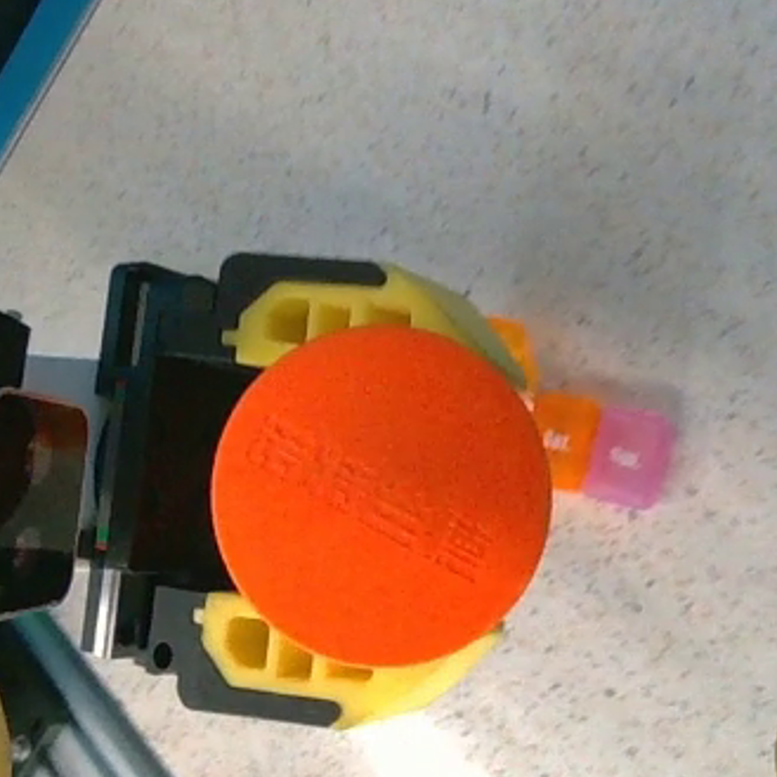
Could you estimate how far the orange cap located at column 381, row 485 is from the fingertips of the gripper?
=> The gap is 44mm.
